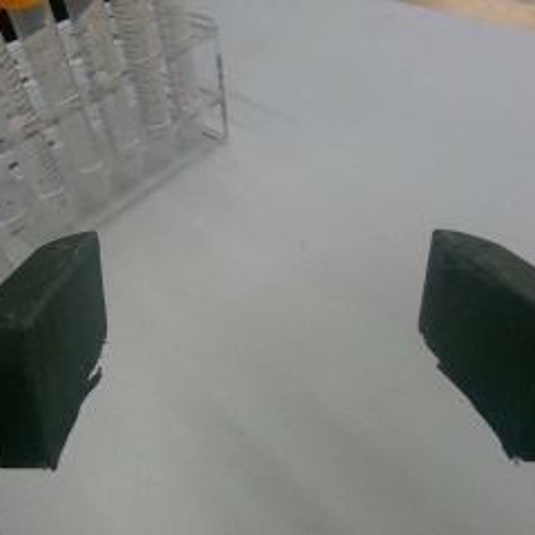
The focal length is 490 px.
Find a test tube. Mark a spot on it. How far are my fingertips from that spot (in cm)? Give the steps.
Where the fingertips would meet: pixel (267, 295), depth ≈ 11.2 cm
Test tube: pixel (54, 81), depth ≈ 21.2 cm
Ahead = object depth - fingertip depth = 21.2 - 11.2 = 10.0 cm
Right of the fingertips ≈ -8.5 cm
Down from the fingertips ≈ -8.8 cm
Distance = sqrt(ahead^2 + right^2 + down^2) = sqrt(10.0^2 + (-8.5)^2 + (-8.8)^2) = 15.8 cm
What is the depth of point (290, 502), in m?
0.16
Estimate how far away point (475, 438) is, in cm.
16.9
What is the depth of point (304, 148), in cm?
29.2
